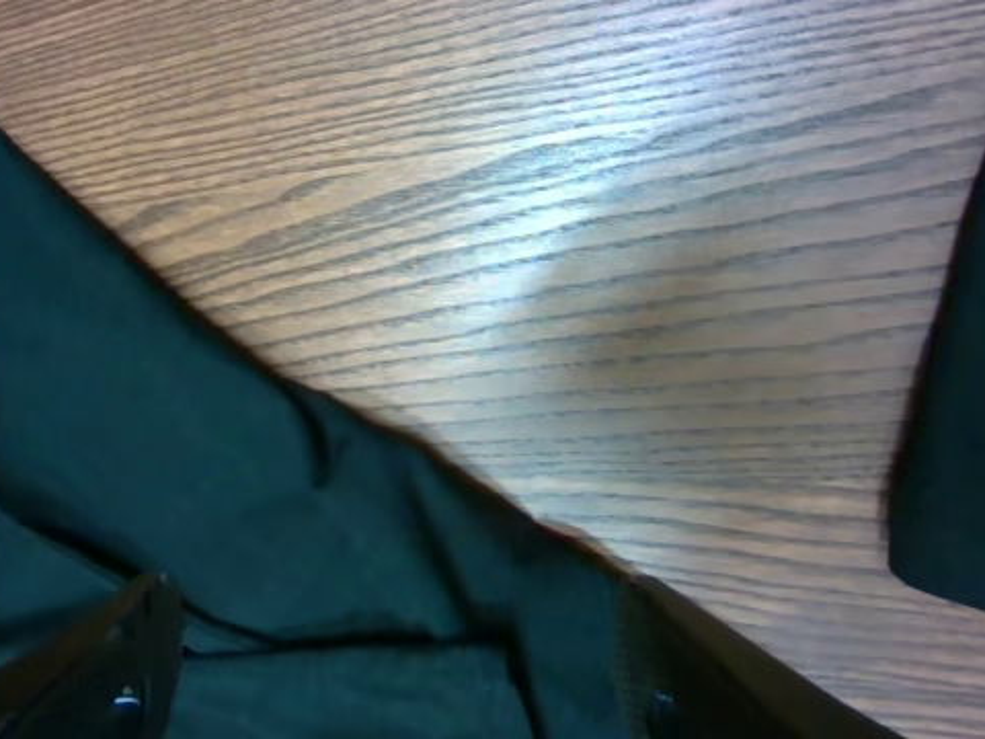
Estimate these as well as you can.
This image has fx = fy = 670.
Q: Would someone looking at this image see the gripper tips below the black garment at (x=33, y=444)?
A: Yes.
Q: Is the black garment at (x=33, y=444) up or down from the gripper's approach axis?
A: Down.
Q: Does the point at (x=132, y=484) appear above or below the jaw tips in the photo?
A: Above.
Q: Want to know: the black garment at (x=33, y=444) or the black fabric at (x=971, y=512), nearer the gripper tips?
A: The black fabric.
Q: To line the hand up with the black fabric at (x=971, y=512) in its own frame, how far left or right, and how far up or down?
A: Right 6.8 inches, then down 2.0 inches.
